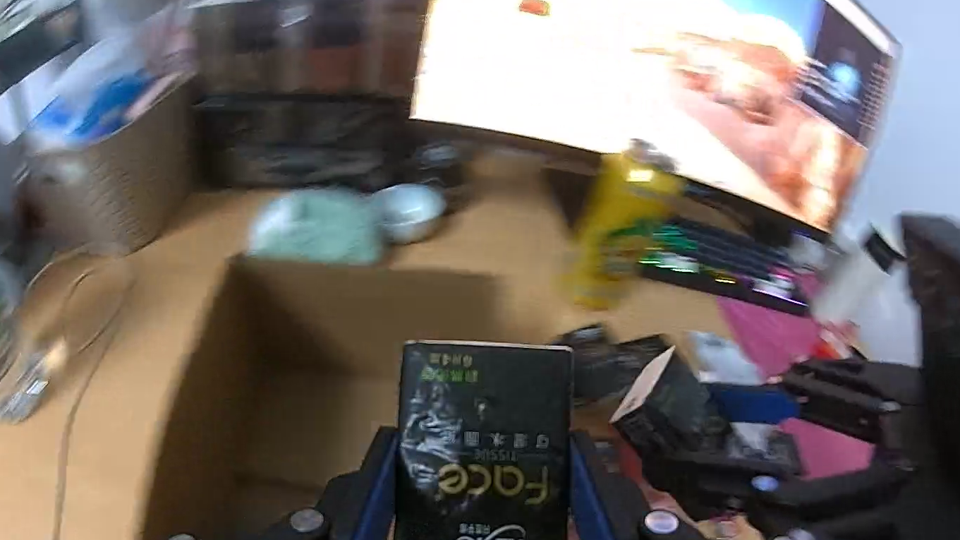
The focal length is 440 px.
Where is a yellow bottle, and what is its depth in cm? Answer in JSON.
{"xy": [615, 230], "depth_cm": 33.6}
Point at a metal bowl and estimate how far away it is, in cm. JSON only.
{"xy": [410, 209], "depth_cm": 40.8}
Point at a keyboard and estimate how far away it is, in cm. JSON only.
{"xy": [724, 262], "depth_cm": 48.2}
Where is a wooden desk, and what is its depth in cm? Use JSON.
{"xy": [520, 241], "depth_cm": 45.8}
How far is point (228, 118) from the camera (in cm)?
36.3
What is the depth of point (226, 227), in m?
0.387
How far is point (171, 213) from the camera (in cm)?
37.6
